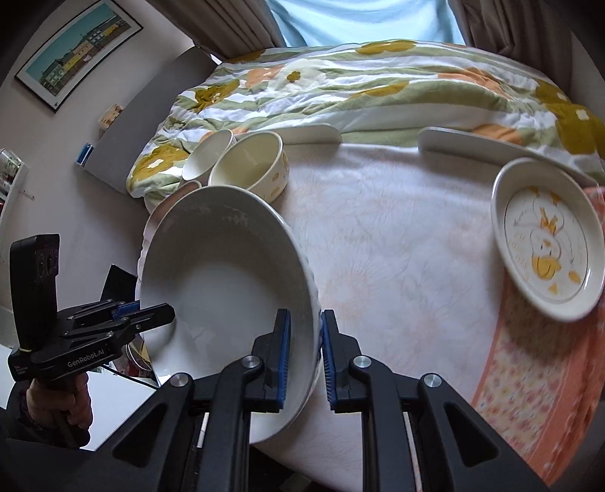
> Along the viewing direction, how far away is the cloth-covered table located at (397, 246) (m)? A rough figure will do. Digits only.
0.20
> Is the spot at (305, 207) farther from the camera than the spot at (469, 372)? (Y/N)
Y
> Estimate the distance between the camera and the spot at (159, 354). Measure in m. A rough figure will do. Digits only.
0.15
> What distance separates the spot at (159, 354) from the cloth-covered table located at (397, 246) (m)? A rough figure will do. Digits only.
0.23
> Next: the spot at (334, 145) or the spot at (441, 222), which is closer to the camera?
spot at (441, 222)
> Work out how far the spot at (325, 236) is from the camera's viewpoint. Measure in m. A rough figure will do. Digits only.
0.24
